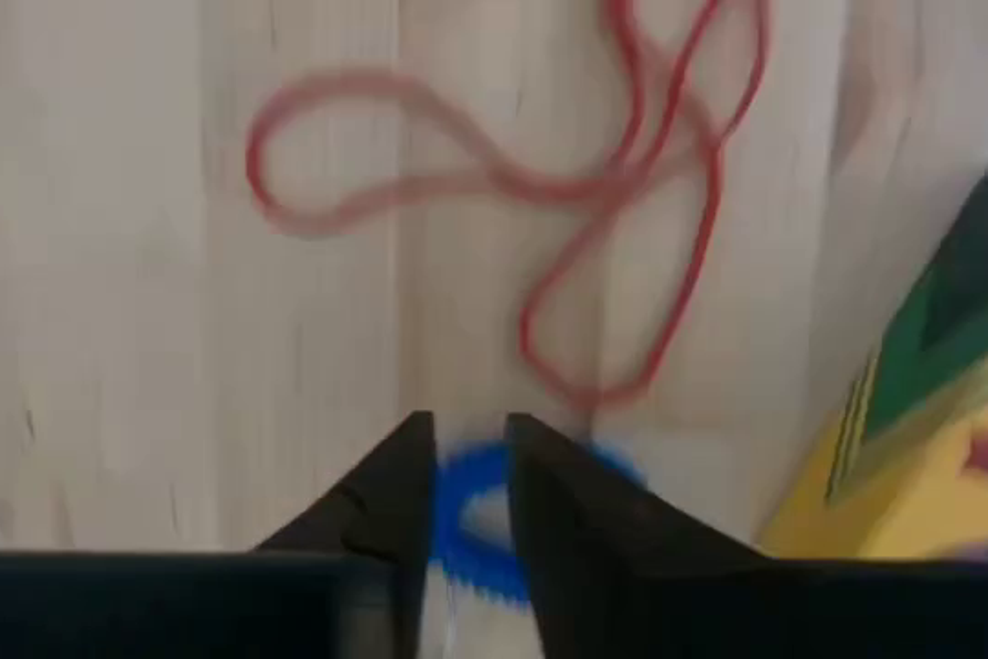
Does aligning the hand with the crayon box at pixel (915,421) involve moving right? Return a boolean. True
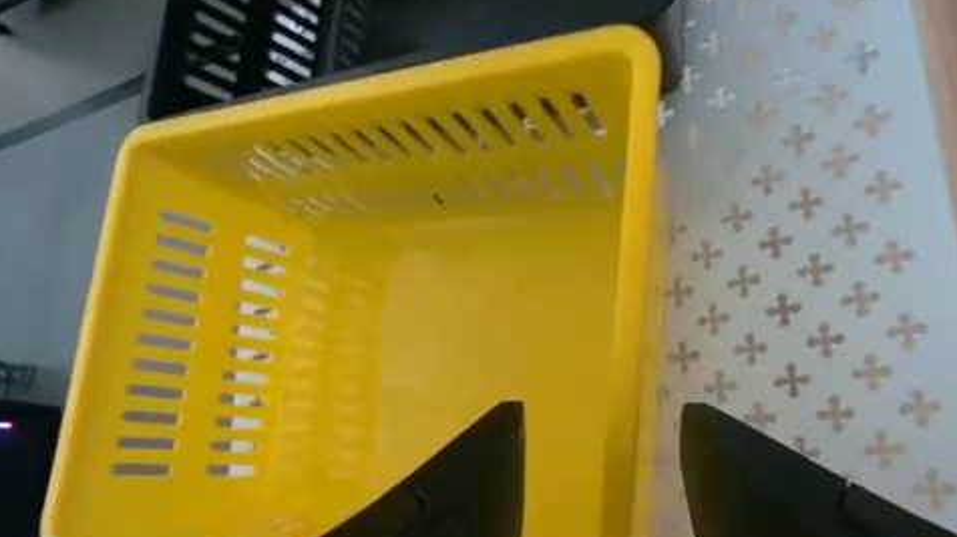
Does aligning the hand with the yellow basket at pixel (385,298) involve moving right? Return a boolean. False
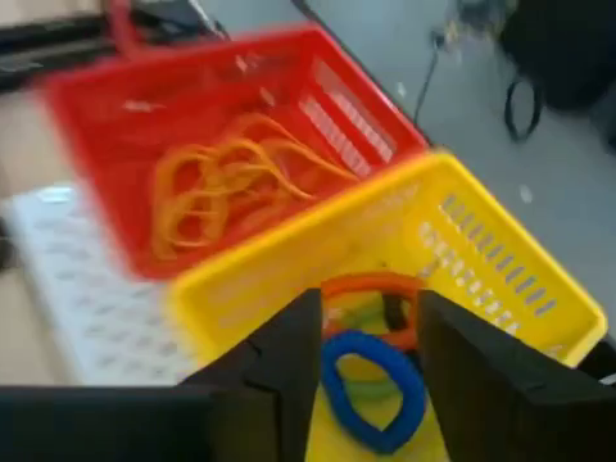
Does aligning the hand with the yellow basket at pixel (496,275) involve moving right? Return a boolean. True
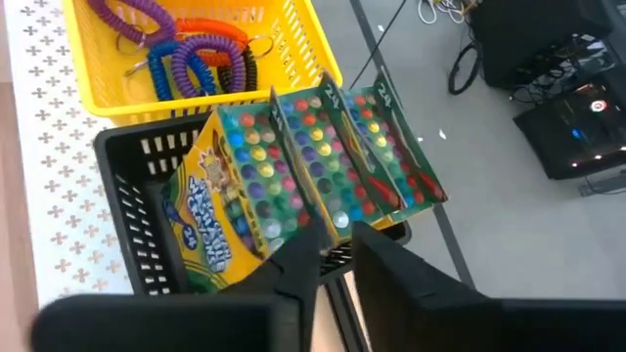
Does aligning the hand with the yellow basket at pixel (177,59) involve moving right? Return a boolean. False
